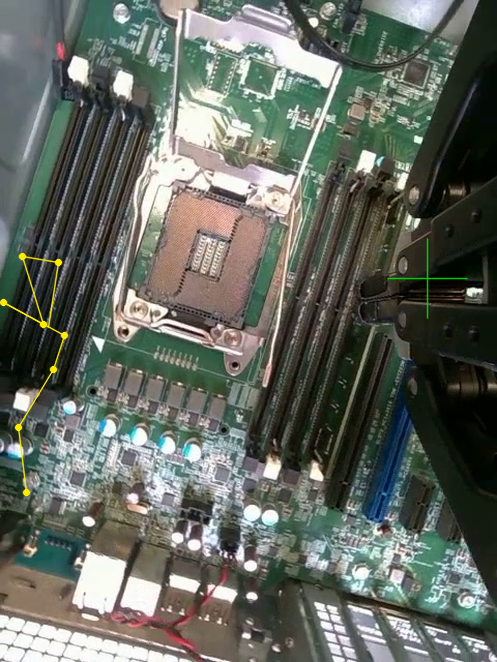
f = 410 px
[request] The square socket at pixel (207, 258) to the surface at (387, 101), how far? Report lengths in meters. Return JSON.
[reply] {"estimate_m": 0.120}
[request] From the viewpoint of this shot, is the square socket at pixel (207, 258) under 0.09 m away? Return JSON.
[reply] {"estimate": false}
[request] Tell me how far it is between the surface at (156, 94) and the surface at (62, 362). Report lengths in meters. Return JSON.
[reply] {"estimate_m": 0.136}
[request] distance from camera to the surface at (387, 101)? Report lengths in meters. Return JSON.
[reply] {"estimate_m": 0.203}
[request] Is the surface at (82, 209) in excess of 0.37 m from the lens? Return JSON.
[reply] {"estimate": false}
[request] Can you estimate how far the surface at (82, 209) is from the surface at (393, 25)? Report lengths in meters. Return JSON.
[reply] {"estimate_m": 0.178}
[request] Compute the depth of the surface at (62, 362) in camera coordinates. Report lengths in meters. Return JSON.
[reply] {"estimate_m": 0.192}
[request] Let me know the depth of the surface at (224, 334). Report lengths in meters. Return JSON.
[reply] {"estimate_m": 0.193}
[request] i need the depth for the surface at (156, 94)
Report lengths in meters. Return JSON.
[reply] {"estimate_m": 0.194}
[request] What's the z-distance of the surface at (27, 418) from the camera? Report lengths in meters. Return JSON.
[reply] {"estimate_m": 0.194}
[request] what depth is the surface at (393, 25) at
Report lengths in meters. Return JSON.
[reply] {"estimate_m": 0.200}
